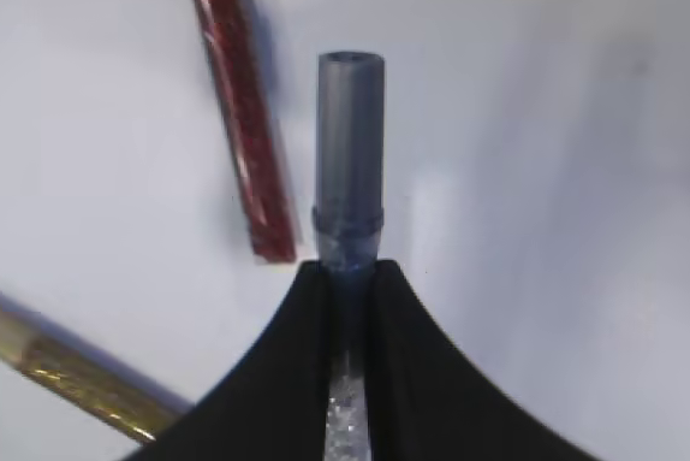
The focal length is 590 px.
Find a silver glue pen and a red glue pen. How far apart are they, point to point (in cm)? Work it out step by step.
Silver glue pen: pixel (349, 159), depth ≈ 10.4 cm
Red glue pen: pixel (230, 70), depth ≈ 16.9 cm
Offset in the image plane ≈ 4.2 cm
Depth offset = 16.9 − 10.4 = 6.5 cm
Distance = √(offset in the image plane² + depth offset²) = √(4.2² + 6.5²) = 7.7 cm
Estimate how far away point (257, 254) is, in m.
0.188
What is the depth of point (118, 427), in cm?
20.0
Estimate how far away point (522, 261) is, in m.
0.192
